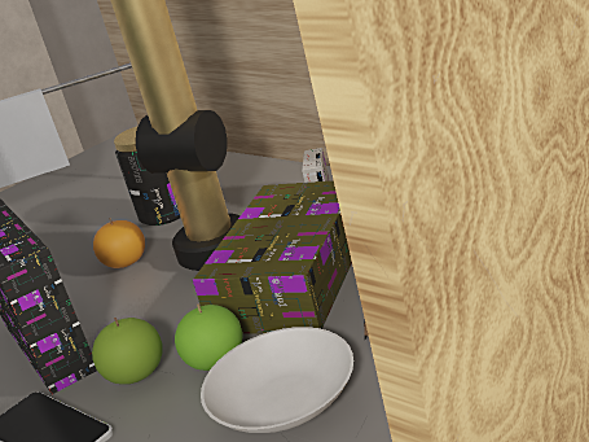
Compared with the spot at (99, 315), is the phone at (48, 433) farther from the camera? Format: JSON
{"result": false}
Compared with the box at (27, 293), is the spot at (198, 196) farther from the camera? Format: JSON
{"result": true}
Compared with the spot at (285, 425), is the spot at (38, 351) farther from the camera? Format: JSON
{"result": true}
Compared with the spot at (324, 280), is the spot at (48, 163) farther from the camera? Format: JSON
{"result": true}
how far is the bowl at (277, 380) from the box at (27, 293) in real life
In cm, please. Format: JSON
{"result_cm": 28}
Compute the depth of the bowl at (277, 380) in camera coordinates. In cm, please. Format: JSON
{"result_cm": 85}
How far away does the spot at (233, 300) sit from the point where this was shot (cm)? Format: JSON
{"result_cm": 93}
